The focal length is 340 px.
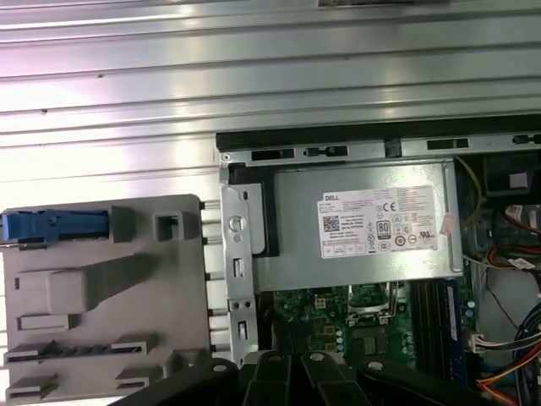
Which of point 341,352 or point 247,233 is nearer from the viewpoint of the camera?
point 247,233

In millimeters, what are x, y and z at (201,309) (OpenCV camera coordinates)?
(-73, 113, 366)

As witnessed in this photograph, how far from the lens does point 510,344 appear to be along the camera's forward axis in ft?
1.038

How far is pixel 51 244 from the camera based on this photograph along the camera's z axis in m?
0.362

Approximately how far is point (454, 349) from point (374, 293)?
0.096m

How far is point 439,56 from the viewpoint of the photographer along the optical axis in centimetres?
39.1

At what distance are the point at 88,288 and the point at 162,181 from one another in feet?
0.561

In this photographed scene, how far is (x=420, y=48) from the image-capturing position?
0.391m

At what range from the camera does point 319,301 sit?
34.7cm

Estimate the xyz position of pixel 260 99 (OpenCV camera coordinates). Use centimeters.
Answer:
(-0.9, -12.3, 38.5)

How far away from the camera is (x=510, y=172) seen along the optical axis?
22.8 centimetres

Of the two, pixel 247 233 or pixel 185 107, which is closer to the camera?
pixel 247 233

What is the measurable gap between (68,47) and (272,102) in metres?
0.246

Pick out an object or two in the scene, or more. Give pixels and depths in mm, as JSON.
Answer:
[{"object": "disk", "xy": [56, 226], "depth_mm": 249}]

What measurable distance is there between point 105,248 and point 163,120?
0.156 metres

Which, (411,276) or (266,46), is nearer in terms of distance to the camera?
(411,276)

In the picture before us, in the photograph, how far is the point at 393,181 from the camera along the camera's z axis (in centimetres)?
22.1

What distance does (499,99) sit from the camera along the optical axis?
15.35 inches
